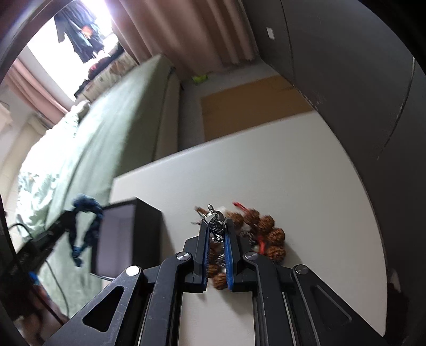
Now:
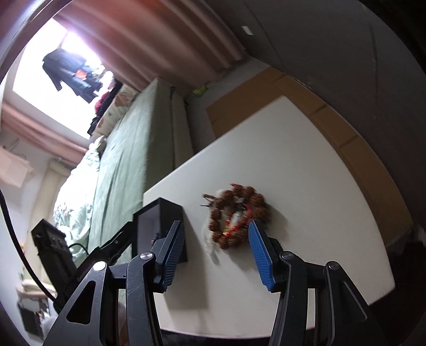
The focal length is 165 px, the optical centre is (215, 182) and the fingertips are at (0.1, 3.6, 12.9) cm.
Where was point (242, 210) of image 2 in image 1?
[252, 244]
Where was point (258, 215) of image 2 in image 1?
[274, 255]
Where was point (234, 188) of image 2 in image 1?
[246, 213]
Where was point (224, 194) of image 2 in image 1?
[232, 218]
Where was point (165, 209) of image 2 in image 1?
[140, 213]
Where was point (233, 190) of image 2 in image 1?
[245, 215]
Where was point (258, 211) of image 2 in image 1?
[276, 251]
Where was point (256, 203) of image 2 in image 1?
[274, 240]
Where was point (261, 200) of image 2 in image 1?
[281, 238]
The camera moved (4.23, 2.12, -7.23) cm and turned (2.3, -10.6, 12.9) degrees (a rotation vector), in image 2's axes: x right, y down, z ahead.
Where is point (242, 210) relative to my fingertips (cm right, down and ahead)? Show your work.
Match in image 1: (252, 244)
Lens distortion: small
With the camera's turn undone = (252, 244) rotated by (-2.3, 10.6, -12.9) degrees = (302, 242)
Disparity in x = 302 − 242 = 60 px
Pixels from centre = 302 − 215 = 87 px
Depth = (focal length × move right − pixels from centre × move ahead) ÷ disparity = (165 × 4.23 − 87 × (-7.23)) ÷ 60 = (697.95 − (-629.01)) ÷ 60 = 1326.96 ÷ 60 = 22.1 cm
Right of the camera = (x − centre x) × depth ÷ focal length = (242 − 215) × 22.1 ÷ 165 = 3.6 cm
Down from the camera = (y − centre y) × depth ÷ focal length = (210 − 182) × 22.1 ÷ 165 = 3.8 cm
Offset = (right, down, depth) − fingertips = (3.6, 3.8, 22.1) − (0.1, 3.6, 12.9) = (3.5, 0.2, 9.2) cm
Between the fingers? no
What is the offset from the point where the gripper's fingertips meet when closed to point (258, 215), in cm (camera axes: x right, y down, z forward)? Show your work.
Match in image 1: (274, 255)
Lens distortion: too large to triangulate
Depth ≈ 20.0 cm
Right of the camera ≈ 5.4 cm
Down from the camera ≈ 4.1 cm
Offset = (right, down, depth) − fingertips = (5.4, 4.1, 20.0) − (0.1, 3.6, 12.9) = (5.3, 0.5, 7.1) cm
Between the fingers? no
